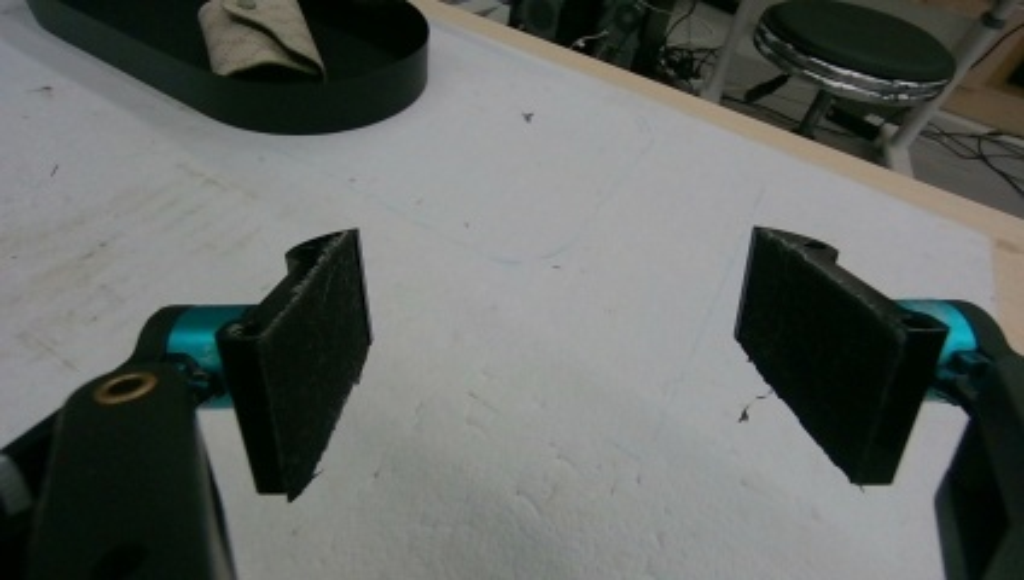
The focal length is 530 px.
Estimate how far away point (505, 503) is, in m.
0.171
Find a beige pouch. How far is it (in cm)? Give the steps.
Location: (257, 35)
Edges: (206, 38), (312, 38)
Apparent size = 312 − 206 = 106 px
Physical size ≈ 6.2 cm
Depth = focal length × physical size / apparent size = 530 × 6.2 / 106 = 31.0 cm
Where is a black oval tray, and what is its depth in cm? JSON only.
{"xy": [363, 83], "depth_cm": 28.8}
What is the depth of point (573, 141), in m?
0.325
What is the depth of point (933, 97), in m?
0.841
